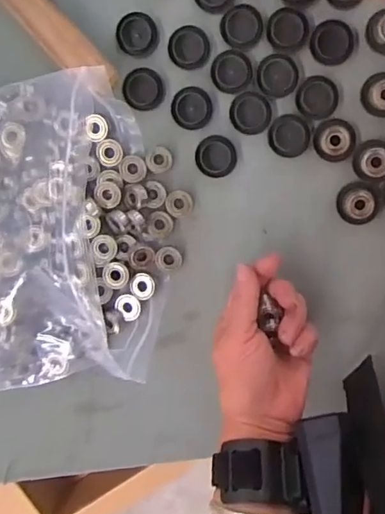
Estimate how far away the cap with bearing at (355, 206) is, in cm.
37.6
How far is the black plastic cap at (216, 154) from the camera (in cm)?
38.4
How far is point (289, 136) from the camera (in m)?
0.372
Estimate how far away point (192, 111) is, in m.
0.378
